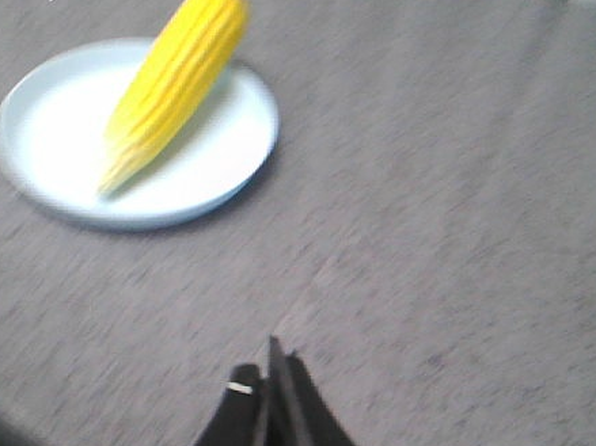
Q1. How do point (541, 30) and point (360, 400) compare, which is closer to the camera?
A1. Point (360, 400)

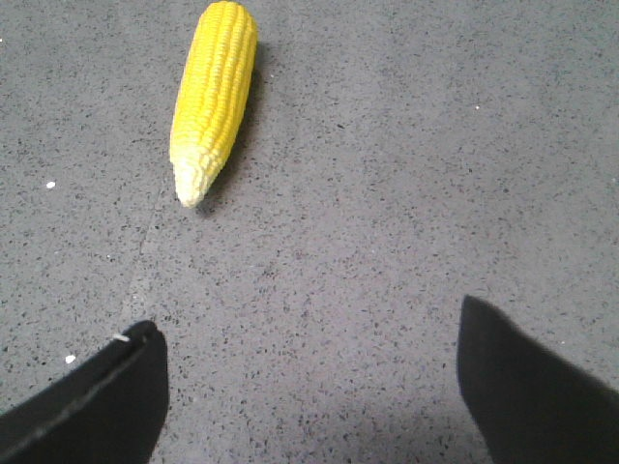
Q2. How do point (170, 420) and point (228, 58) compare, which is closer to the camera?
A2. Point (170, 420)

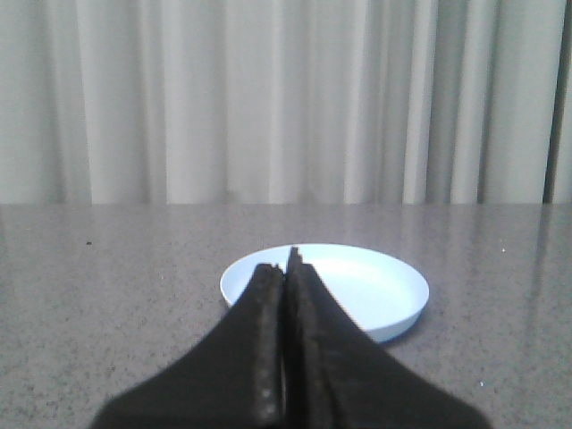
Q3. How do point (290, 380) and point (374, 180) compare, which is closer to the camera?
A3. Point (290, 380)

